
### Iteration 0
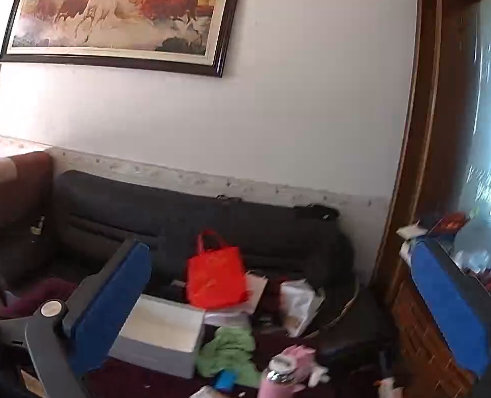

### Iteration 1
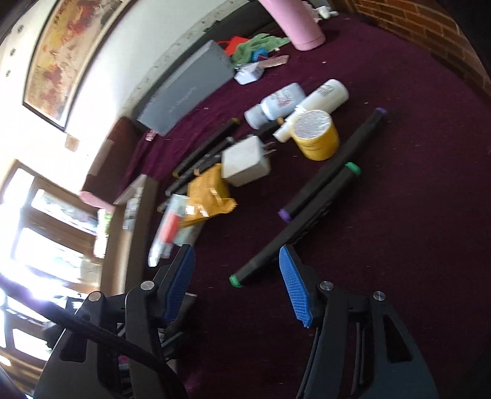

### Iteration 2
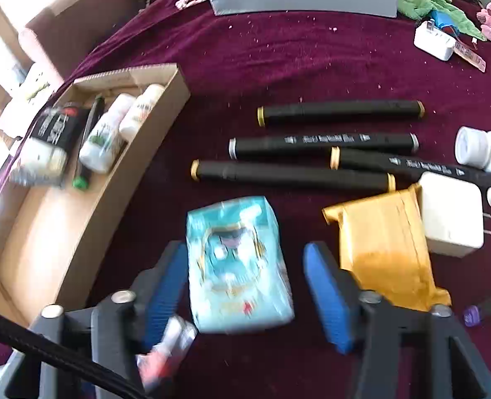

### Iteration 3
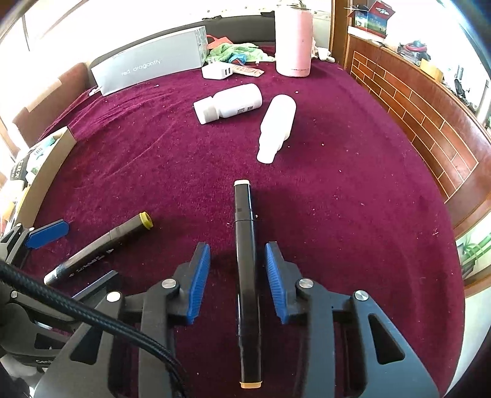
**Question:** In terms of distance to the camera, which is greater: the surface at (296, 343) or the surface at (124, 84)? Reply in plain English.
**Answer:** Looking at the surface at (296, 343) and the surface at (124, 84), the one further back is the surface at (124, 84).

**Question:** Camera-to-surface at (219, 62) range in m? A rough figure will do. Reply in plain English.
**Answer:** In this image, the depth of the surface at (219, 62) is roughly 0.3 m.

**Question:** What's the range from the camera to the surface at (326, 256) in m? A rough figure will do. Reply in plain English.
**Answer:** The photo places the surface at (326, 256) at a depth of 0.1 m.

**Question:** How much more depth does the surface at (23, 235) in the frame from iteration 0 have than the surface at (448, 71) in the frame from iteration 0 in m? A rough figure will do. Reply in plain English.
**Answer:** The camera's distance to the surface at (23, 235) in the frame from iteration 0 is greater than its distance to the surface at (448, 71) in the frame from iteration 0 by 0.3 m.

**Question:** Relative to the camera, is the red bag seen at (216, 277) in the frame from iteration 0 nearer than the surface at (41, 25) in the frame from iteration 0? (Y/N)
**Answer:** Y

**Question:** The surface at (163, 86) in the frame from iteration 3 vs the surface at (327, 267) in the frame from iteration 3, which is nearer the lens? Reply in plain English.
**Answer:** When the surface at (163, 86) in the frame from iteration 3 and the surface at (327, 267) in the frame from iteration 3 are compared by distance to the camera, the closer is the surface at (327, 267) in the frame from iteration 3.

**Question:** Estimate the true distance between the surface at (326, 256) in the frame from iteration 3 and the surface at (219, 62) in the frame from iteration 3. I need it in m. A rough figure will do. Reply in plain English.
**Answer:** Measured in 3D, the distance from the surface at (326, 256) in the frame from iteration 3 to the surface at (219, 62) in the frame from iteration 3 is 0.4 m.

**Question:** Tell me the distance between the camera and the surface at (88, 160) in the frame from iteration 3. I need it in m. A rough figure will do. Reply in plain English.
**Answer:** The distance between the lens and the surface at (88, 160) in the frame from iteration 3 is 0.2 m.

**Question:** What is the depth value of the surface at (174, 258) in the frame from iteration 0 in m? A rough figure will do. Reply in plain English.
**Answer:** Seen from the camera, the surface at (174, 258) in the frame from iteration 0 lies at a depth of 1.6 m.

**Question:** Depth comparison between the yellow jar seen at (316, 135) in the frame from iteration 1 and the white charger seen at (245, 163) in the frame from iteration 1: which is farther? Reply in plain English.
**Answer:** Between the white charger seen at (245, 163) in the frame from iteration 1 and the yellow jar seen at (316, 135) in the frame from iteration 1, the one that lies farther from the camera is the white charger.

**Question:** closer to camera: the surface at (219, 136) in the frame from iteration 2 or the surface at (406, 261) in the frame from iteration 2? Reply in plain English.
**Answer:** Of the surface at (219, 136) in the frame from iteration 2 and the surface at (406, 261) in the frame from iteration 2, the one in front from the camera's view is the surface at (406, 261) in the frame from iteration 2.

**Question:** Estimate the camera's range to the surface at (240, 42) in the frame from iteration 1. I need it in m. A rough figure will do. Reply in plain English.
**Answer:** By my estimate, the surface at (240, 42) in the frame from iteration 1 is 0.8 m from the camera.

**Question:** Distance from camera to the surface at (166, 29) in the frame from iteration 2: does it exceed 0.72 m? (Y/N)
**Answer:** N

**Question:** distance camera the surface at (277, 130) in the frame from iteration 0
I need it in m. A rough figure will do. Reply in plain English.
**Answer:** In camera coordinates, the surface at (277, 130) in the frame from iteration 0 has a depth of 1.7 m.

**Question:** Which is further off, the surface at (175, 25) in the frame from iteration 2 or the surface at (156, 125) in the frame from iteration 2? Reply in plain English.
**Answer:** Ranking the surface at (175, 25) in the frame from iteration 2 and the surface at (156, 125) in the frame from iteration 2 by depth, the farther comes out as the surface at (175, 25) in the frame from iteration 2.

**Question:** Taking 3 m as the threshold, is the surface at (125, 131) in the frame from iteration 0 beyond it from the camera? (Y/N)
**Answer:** N

